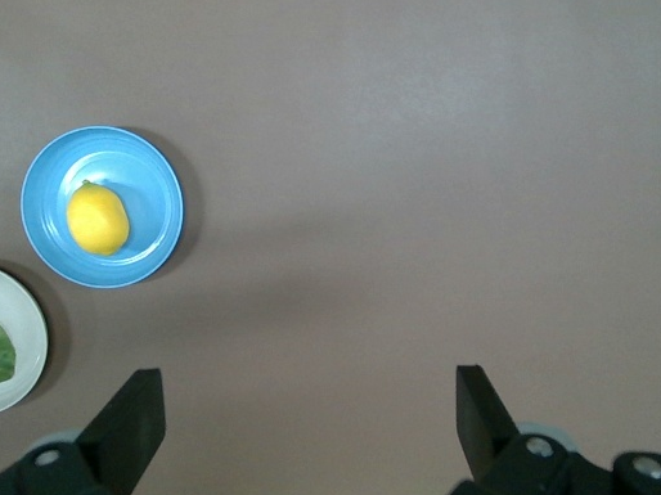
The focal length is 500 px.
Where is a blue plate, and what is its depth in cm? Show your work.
Location: (111, 157)
Opposite edges: (102, 126), (102, 287)
Size in pixels = 287 − 126 = 161 px
Real size ≈ 19.7 cm
Distance = focal length × real size / size in pixels = 500 × 19.7 / 161 = 61.2 cm
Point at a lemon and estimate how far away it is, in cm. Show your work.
Location: (97, 215)
Opposite edges: (72, 194), (122, 245)
Size in pixels = √((122 − 72)² + (245 − 194)²) = 71 px
Real size ≈ 8.1 cm
Distance = focal length × real size / size in pixels = 500 × 8.1 / 71 = 57.0 cm
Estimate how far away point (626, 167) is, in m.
0.615
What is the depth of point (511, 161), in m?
0.615
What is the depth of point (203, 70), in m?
0.610
